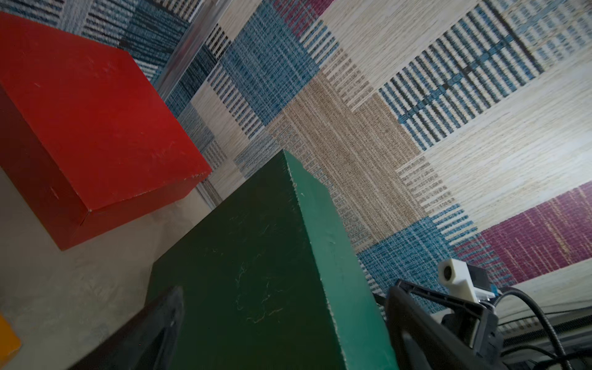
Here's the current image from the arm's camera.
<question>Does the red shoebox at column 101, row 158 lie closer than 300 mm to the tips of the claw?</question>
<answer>Nope.</answer>
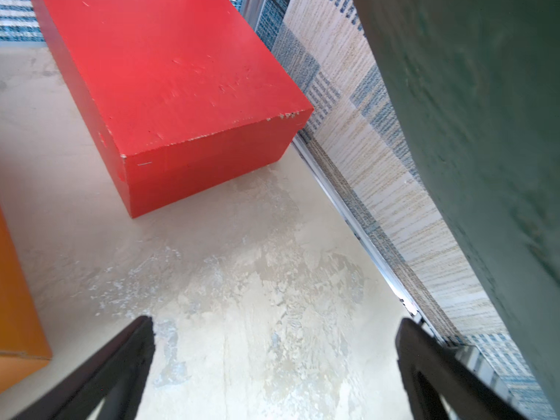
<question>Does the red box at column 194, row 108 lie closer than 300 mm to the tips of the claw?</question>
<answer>Yep.</answer>
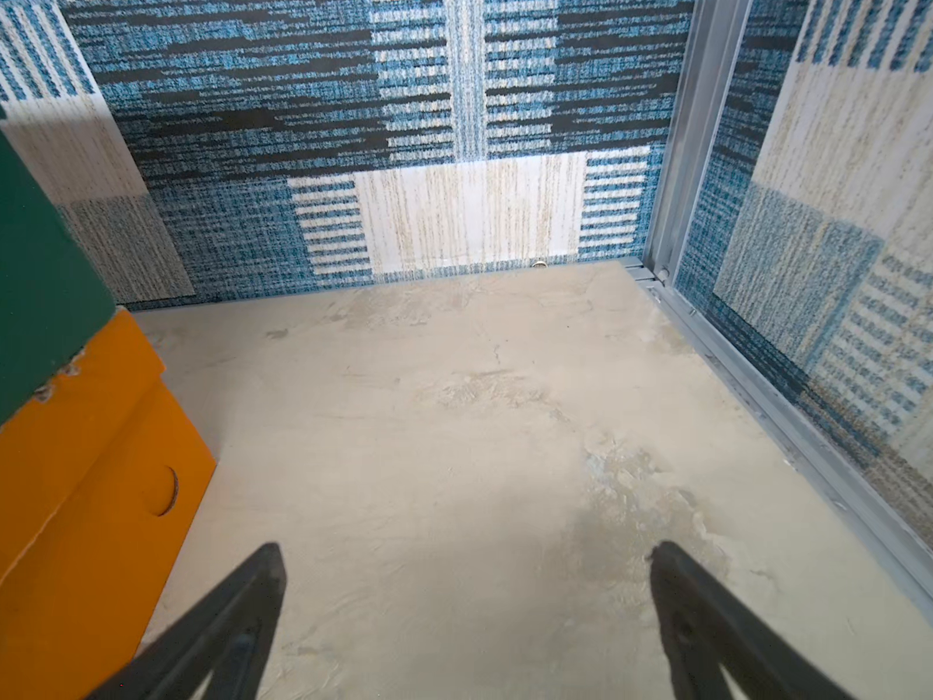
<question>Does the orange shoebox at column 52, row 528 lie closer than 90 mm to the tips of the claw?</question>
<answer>Nope.</answer>
